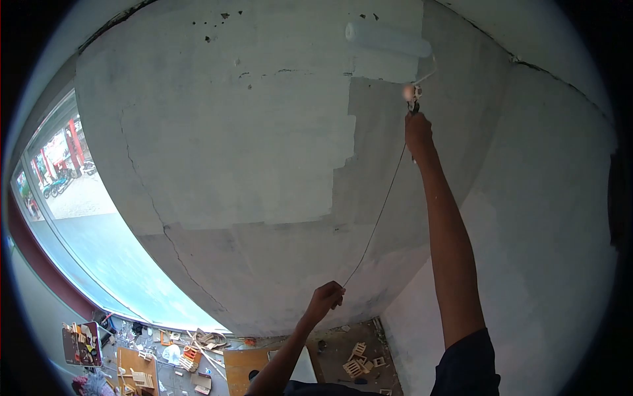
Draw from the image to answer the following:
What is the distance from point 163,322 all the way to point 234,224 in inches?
83.64

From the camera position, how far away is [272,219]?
71.6cm

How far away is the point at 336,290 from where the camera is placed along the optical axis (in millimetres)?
491

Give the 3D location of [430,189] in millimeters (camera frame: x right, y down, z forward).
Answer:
(209, -17, 323)

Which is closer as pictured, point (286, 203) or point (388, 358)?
point (286, 203)

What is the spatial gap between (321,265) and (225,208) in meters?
0.556

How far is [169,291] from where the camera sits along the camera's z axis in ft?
3.638

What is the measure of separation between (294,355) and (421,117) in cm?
62.9

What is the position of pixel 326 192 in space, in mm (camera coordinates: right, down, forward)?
(38, -24, 683)

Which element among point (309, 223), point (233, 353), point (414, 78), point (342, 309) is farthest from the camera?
point (342, 309)

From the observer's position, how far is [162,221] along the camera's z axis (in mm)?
608

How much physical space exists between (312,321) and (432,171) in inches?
16.87

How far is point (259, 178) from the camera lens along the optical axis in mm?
586

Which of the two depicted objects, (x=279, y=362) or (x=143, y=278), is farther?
(x=143, y=278)

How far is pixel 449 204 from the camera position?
0.994 ft

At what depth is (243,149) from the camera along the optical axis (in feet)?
1.688

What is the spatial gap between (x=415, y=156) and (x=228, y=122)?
44.6 cm

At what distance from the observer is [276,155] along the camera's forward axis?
54.9 centimetres

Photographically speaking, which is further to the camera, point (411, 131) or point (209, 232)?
point (209, 232)

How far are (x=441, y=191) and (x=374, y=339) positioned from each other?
2.342 metres

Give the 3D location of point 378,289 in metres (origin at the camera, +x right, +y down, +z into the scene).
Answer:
(0.492, 0.709, 1.418)

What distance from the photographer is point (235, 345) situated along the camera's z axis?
5.587 ft

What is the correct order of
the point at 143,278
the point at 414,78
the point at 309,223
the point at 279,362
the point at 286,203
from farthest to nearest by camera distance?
the point at 143,278
the point at 309,223
the point at 286,203
the point at 414,78
the point at 279,362
